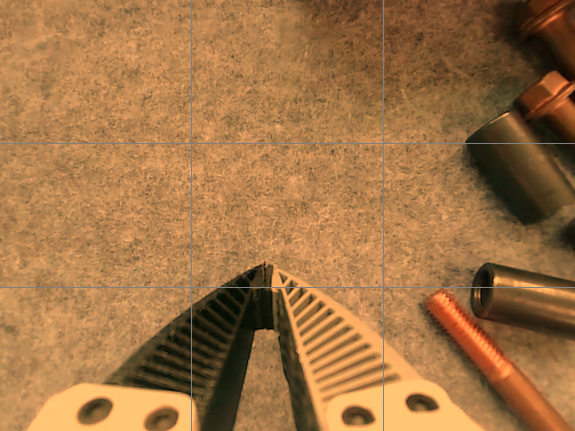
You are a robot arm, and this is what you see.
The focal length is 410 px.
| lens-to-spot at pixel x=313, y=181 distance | 13.6 cm |
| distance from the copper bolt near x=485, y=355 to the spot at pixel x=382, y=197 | 5.5 cm |
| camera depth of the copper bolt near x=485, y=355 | 11.7 cm |
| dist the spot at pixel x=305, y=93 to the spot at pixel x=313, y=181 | 3.1 cm |
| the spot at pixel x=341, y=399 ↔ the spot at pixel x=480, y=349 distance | 6.5 cm |
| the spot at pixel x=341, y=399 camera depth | 7.3 cm |
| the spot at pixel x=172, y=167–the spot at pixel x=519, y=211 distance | 11.2 cm |
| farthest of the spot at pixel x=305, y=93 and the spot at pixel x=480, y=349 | the spot at pixel x=305, y=93 |
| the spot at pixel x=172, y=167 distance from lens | 14.1 cm |
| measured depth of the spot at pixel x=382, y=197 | 13.4 cm |
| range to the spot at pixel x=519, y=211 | 12.3 cm |
